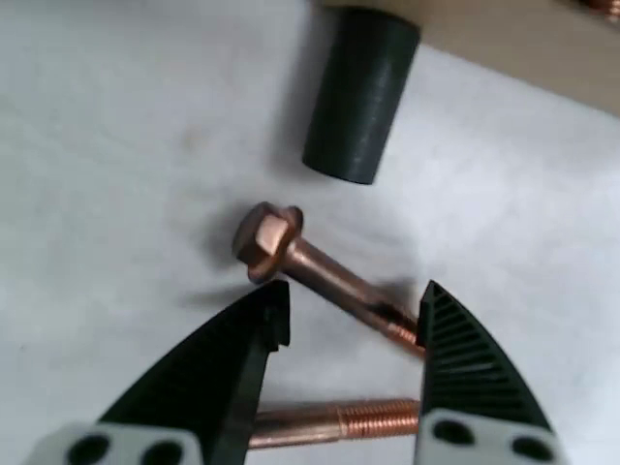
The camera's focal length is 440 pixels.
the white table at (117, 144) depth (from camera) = 12 centimeters
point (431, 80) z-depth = 12 centimeters
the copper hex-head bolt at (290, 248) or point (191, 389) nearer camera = point (191, 389)
